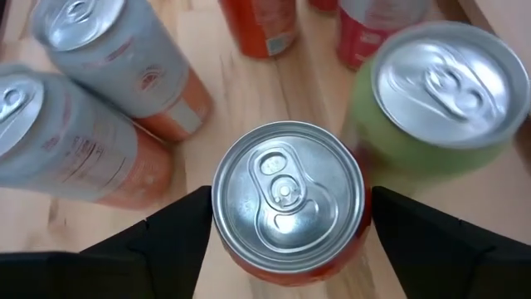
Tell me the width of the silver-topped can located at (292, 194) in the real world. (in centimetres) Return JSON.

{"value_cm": 5.3}

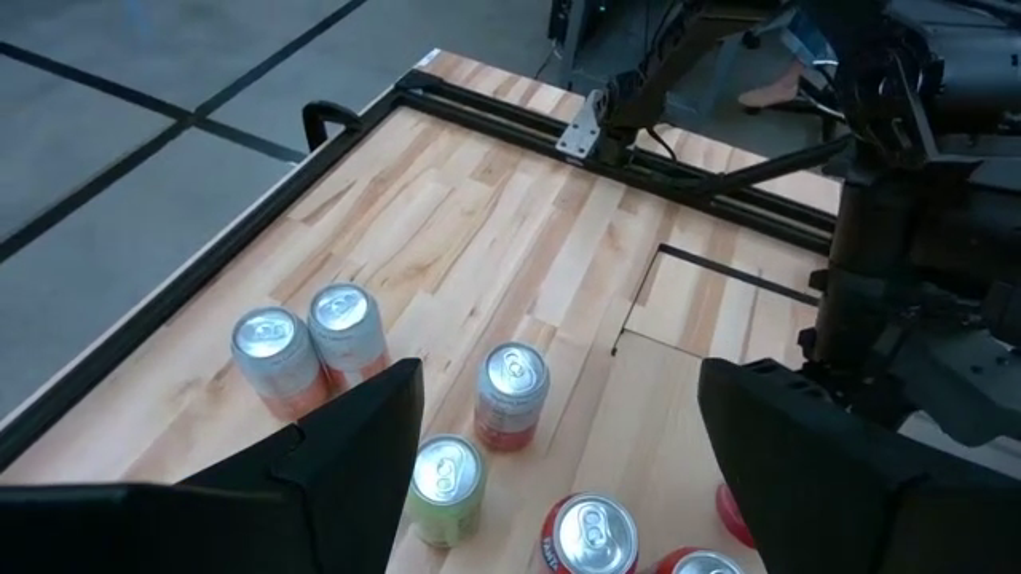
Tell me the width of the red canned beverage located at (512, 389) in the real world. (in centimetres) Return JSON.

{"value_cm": 5.9}

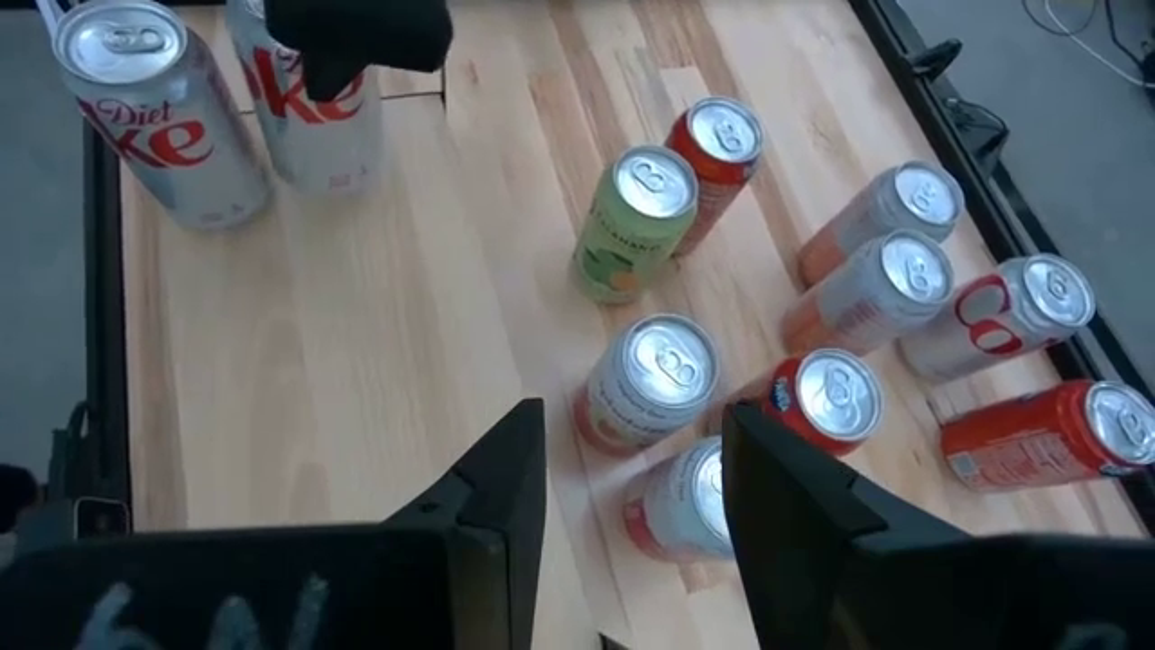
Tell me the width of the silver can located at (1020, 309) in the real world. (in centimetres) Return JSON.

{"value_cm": 5.9}

